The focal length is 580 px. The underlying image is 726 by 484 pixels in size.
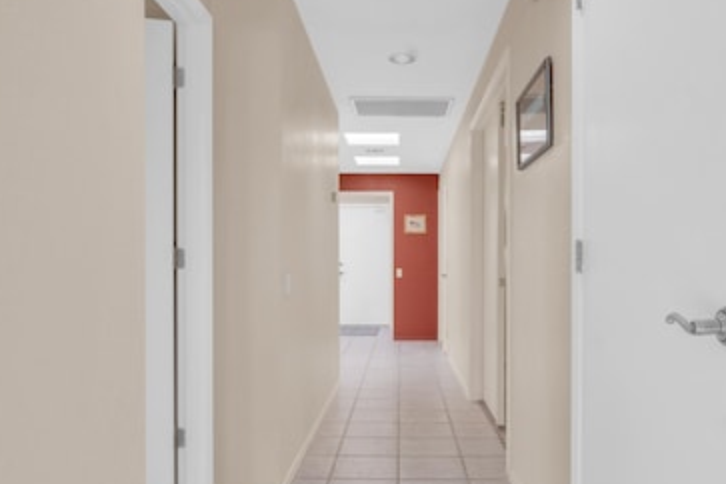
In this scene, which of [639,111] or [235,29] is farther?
[235,29]

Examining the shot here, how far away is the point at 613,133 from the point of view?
1500mm

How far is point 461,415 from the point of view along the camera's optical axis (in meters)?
4.06

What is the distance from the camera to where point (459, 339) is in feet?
17.7

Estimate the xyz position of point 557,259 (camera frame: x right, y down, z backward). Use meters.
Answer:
(0.69, 0.06, -2.00)

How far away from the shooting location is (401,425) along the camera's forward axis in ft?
12.5

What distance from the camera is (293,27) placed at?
3.02 meters

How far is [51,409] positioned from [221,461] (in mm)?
1921

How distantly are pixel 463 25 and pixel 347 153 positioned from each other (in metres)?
3.41

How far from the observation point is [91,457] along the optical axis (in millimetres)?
1020

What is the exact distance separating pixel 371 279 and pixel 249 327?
7.03 m

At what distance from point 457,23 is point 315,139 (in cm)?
110

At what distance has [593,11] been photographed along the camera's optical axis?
1654 millimetres

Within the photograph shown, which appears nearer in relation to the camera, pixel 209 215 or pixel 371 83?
pixel 209 215

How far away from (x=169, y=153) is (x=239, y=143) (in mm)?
304

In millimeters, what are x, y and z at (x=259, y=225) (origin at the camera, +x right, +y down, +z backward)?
(-468, -72, -2697)

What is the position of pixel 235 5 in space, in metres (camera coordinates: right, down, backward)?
(-0.57, -1.07, -2.73)

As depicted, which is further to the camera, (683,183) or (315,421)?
(315,421)

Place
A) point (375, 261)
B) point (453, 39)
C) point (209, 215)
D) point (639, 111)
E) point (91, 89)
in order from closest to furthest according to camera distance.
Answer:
point (91, 89), point (639, 111), point (209, 215), point (453, 39), point (375, 261)

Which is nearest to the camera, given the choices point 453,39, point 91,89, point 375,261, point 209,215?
point 91,89

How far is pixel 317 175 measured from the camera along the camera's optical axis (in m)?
3.74

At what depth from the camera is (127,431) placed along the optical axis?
115cm

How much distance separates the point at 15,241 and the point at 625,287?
1.27 m
